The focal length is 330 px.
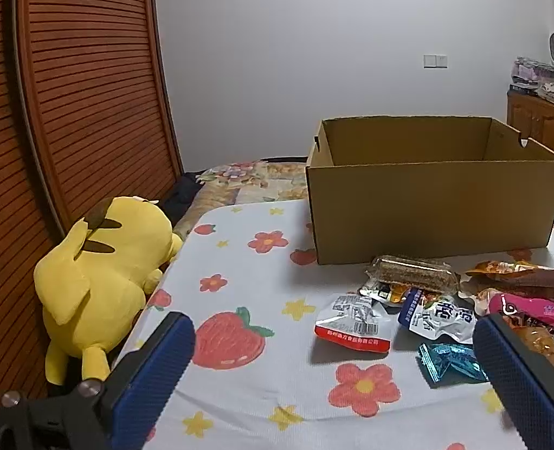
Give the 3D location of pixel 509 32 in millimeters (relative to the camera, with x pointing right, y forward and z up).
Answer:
(1581, 1630, 1395)

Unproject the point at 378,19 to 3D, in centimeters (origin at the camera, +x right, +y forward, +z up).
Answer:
(60.0, 178.6, 133.5)

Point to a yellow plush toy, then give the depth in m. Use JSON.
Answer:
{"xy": [105, 278], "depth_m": 0.611}

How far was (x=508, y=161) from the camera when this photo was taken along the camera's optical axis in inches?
11.18

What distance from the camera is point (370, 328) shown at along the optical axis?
10.60 inches

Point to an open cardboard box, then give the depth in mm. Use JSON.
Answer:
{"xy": [433, 202], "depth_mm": 325}

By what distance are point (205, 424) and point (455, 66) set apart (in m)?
2.406

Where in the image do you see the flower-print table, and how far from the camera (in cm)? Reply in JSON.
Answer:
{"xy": [284, 424], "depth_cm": 21.9}

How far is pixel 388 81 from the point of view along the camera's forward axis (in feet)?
6.525

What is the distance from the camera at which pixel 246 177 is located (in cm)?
141.2

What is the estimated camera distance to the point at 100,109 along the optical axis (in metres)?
0.840

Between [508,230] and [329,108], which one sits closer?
[508,230]

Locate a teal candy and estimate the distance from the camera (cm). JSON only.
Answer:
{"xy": [452, 362], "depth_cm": 21.5}

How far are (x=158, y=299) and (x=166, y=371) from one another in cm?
30.8

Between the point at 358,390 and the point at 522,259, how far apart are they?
0.264 m

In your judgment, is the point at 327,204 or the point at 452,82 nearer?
the point at 327,204

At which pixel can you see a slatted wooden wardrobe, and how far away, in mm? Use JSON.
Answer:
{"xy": [84, 39], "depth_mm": 717}

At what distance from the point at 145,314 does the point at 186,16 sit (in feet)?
7.267

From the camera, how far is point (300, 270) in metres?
0.392

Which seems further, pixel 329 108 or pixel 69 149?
pixel 329 108

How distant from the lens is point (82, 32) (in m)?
0.702

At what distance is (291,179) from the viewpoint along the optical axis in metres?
1.398
